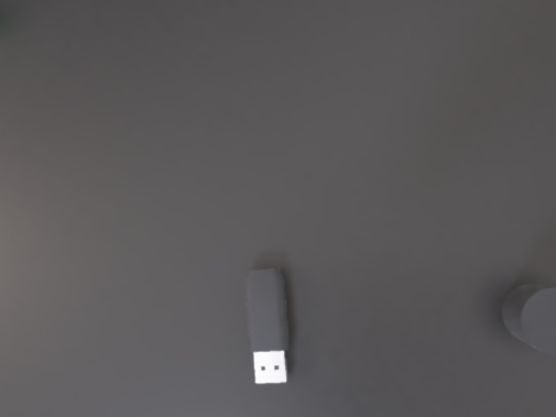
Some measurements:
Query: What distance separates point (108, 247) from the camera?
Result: 21.3cm from the camera.
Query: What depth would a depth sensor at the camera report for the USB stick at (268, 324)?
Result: 19.0cm or so.
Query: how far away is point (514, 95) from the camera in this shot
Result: Point (514, 95) sits about 18.9cm away.
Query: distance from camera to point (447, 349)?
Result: That's 18.5cm.
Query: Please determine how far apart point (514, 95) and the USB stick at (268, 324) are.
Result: About 12.9cm, straight-line.
